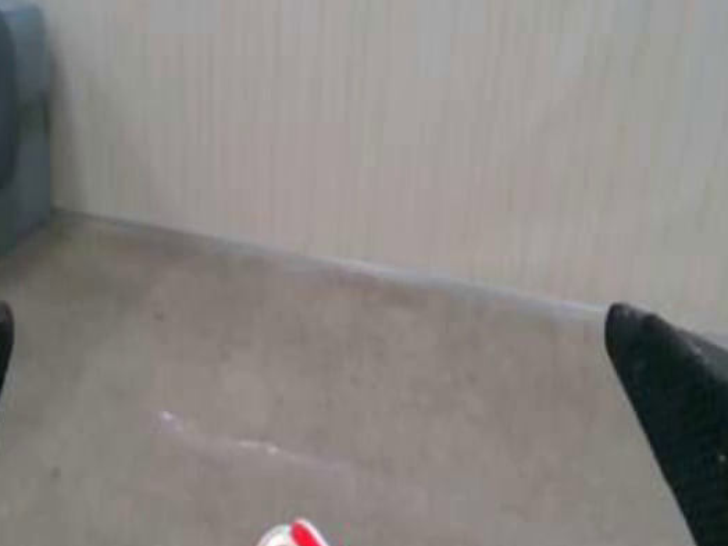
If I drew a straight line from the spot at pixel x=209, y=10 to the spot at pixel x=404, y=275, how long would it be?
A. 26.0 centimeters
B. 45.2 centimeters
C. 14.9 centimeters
B
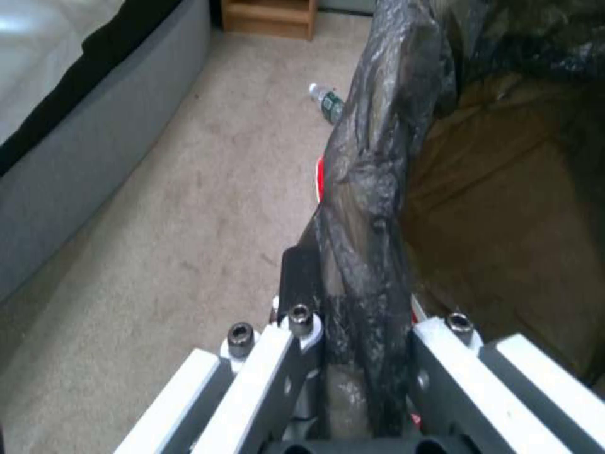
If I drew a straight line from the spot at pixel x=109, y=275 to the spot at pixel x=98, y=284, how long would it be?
2.4 centimeters
